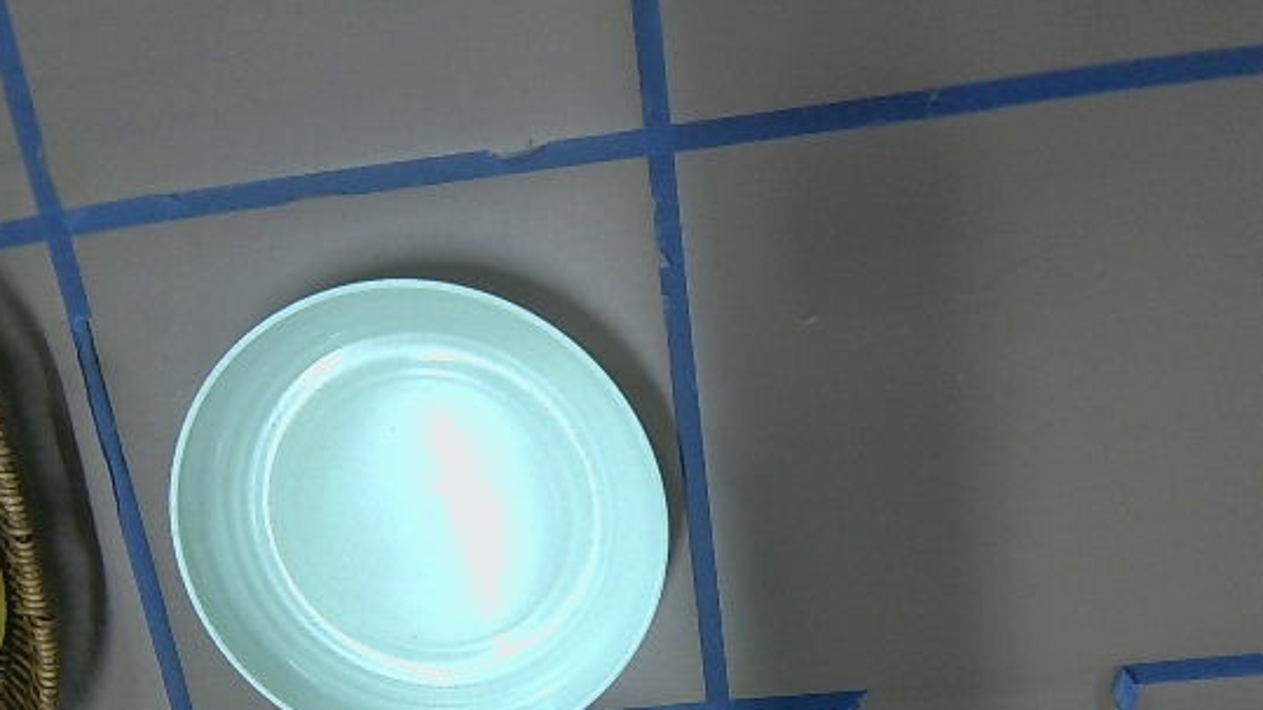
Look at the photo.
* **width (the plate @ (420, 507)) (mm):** 196
